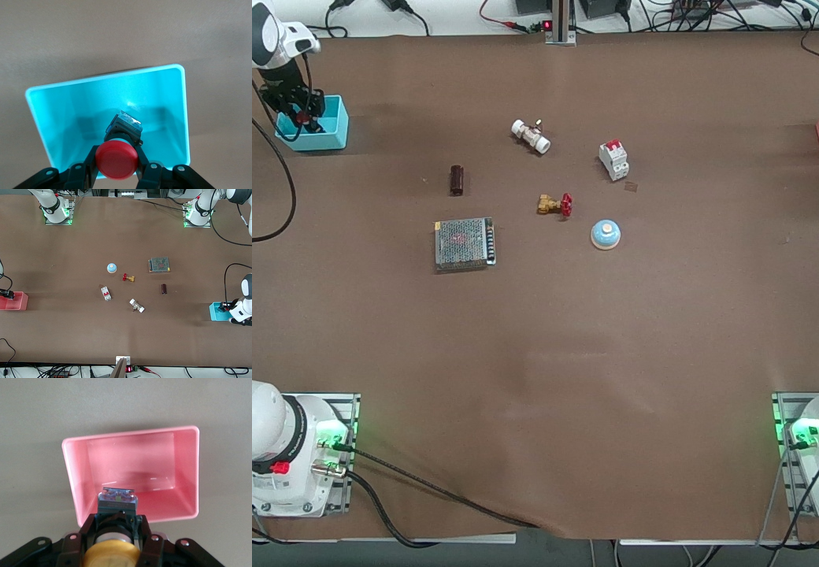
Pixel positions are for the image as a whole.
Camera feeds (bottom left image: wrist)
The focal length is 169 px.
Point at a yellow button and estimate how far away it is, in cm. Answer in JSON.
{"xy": [109, 554], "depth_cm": 9.3}
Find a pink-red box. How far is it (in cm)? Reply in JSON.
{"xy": [72, 471], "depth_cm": 18.5}
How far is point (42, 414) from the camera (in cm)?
23.5
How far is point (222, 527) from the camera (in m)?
0.286
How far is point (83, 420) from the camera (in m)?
0.238
